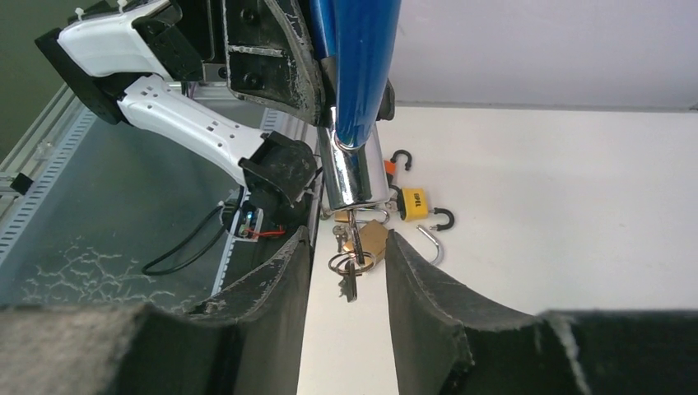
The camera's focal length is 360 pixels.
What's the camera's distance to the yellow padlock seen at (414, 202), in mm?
523
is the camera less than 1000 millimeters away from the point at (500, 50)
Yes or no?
Yes
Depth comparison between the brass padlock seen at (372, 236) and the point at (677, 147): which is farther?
point at (677, 147)
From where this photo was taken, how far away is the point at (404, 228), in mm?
531
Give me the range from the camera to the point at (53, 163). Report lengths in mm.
628
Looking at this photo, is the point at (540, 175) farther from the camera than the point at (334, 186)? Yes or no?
Yes
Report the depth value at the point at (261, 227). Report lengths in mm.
532
